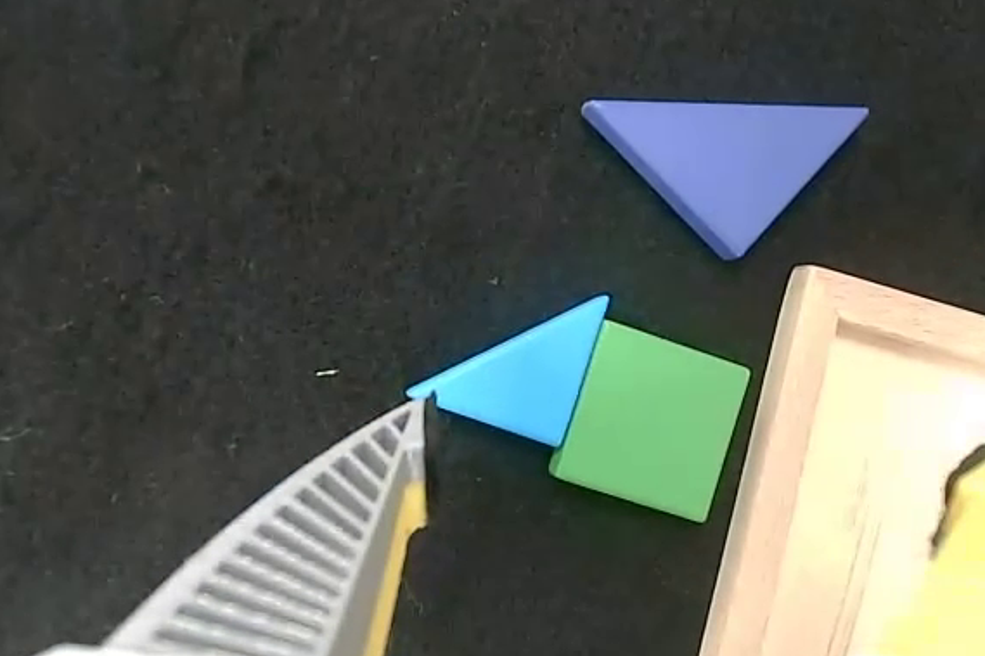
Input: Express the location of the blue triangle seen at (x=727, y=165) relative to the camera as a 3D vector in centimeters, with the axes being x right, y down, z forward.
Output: (5.4, -2.9, 17.0)
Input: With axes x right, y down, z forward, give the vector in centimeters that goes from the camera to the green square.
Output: (3.8, 2.2, 16.5)
